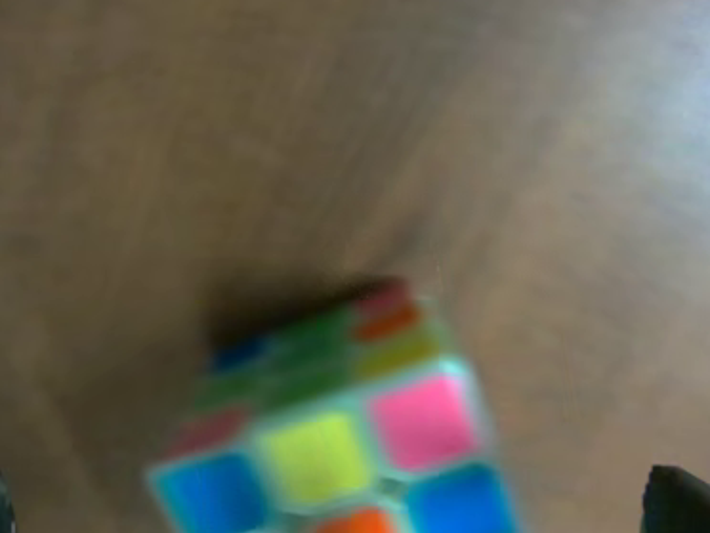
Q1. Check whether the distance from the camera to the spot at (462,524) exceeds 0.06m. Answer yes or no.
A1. yes

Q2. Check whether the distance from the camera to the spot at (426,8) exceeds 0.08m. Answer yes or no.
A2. yes

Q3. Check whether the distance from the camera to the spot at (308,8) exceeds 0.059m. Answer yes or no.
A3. yes

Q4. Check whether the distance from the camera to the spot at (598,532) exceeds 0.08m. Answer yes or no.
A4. yes

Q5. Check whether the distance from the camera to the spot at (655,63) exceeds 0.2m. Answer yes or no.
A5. no

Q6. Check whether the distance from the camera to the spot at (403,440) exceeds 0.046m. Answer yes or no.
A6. yes

